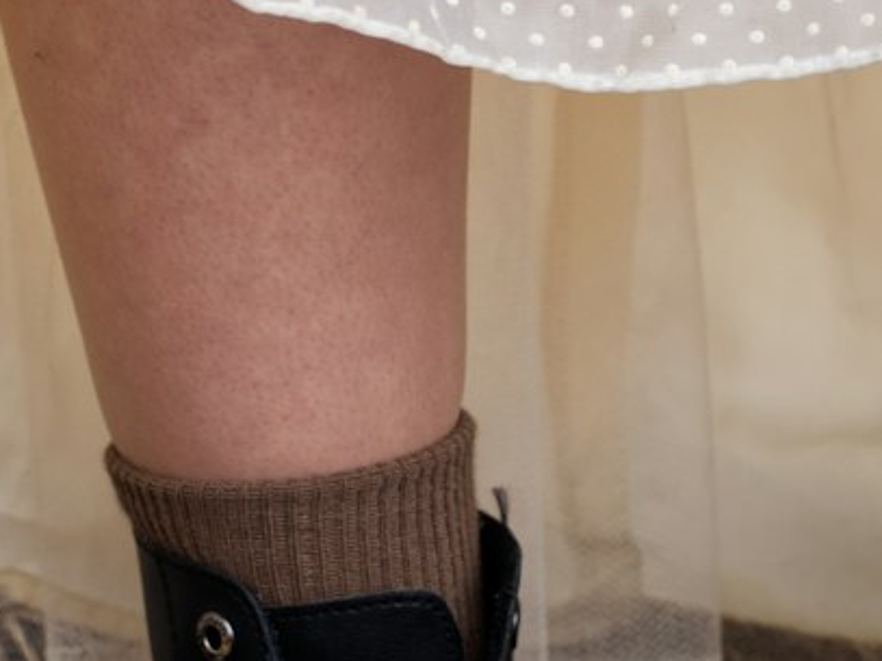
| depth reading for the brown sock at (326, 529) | 110.4 centimeters |
